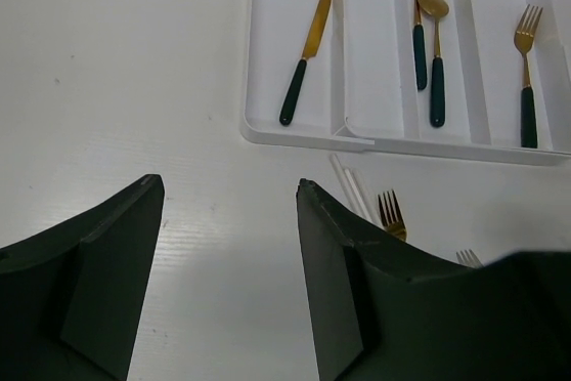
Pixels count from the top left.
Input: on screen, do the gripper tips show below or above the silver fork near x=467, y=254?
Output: Above
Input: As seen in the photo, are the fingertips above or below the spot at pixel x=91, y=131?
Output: Below
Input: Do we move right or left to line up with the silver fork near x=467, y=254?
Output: Right
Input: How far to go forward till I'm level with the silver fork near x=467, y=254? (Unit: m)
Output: Roughly 0.095 m
